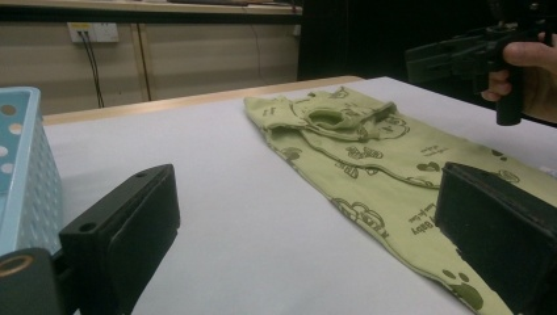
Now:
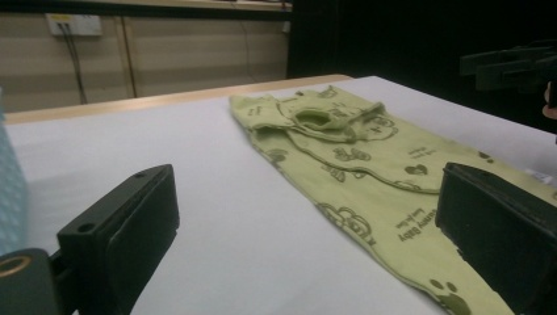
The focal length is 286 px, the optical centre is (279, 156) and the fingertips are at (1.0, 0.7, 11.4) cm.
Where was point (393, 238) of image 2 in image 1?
[406, 231]
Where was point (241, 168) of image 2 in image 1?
[256, 166]
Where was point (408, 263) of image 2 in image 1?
[421, 255]
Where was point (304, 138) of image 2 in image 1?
[317, 137]
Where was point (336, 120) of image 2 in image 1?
[349, 119]
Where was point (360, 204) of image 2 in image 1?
[373, 199]
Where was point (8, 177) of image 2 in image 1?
[39, 174]
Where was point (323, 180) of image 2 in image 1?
[337, 177]
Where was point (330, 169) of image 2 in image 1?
[343, 167]
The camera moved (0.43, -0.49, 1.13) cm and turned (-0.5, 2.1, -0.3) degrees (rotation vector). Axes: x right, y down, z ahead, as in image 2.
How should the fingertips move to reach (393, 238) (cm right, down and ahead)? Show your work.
In image 1: (406, 231)
Lens distortion: small
Corrected for the turn = (406, 231) rotated by (0.5, -2.1, 0.3) degrees = (393, 228)
Parallax in y = 228 - 238 = -10 px
Pixels from centre = 228 - 156 = 72 px
Depth = (focal length * move down - pixels from centre * move ahead) / parallax = (286 * (-0.49) - 72 * 1.13) / (-10) = (-140.14 - 81.36) / (-10) = -221.5 / (-10) = 22.1 cm
Right of the camera = (x - centre x) * depth / focal length = (393 - 279) * 22.1 / 286 = 8.8 cm
Down from the camera = (y - centre y) * depth / focal length = (238 - 156) * 22.1 / 286 = 6.3 cm
Offset = (right, down, depth) - fingertips = (8.8, 6.3, 22.1) - (1.0, 0.7, 11.4) = (7.8, 5.6, 10.7) cm
Between the fingers? no
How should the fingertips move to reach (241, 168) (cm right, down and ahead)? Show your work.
In image 1: (256, 166)
Lens distortion: small
Corrected for the turn = (256, 166) rotated by (0.5, -2.1, 0.3) degrees = (245, 163)
Parallax in y = 163 - 168 = -5 px, too small to triangulate
Estimated depth: about 28.8 cm
Right of the camera = (x - centre x) * depth / focal length = (241 - 279) * 28.8 / 286 = -3.8 cm
Down from the camera = (y - centre y) * depth / focal length = (168 - 156) * 28.8 / 286 = 1.2 cm
Offset = (right, down, depth) - fingertips = (-3.8, 1.2, 28.8) - (1.0, 0.7, 11.4) = (-4.8, 0.5, 17.4) cm
Between the fingers? no
